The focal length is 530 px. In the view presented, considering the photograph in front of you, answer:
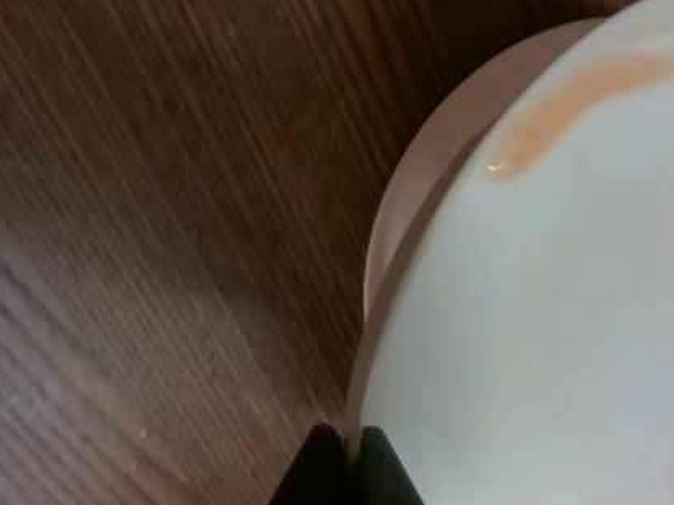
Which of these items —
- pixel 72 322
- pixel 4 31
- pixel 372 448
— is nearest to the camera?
pixel 372 448

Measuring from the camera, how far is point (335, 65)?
0.181 meters

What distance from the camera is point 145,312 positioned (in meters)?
0.188

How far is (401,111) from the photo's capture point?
0.190 metres

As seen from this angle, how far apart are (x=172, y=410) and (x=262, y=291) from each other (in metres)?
0.057

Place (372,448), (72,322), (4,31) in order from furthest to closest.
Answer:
(72,322), (4,31), (372,448)

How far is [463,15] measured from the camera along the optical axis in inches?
7.34

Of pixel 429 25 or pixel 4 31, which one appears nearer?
pixel 4 31

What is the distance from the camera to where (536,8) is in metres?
0.192

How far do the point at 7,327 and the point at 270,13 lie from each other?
5.39 inches

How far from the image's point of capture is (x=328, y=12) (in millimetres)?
177

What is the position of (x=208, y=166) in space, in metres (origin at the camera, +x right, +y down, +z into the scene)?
(-0.043, -0.029, 0.180)

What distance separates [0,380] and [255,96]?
0.132 metres

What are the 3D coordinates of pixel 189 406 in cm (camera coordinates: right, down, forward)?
(-5.6, 5.9, 20.0)

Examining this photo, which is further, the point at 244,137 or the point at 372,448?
the point at 244,137

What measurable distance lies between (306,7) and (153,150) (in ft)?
0.226

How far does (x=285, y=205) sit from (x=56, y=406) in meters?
0.110

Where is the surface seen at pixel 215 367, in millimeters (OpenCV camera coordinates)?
(-46, 44, 199)

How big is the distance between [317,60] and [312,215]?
0.053m

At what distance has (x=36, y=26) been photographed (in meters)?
0.160

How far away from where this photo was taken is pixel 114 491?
0.202 metres

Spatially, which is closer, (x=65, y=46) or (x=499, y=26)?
(x=65, y=46)

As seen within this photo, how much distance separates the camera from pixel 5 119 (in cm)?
16.4
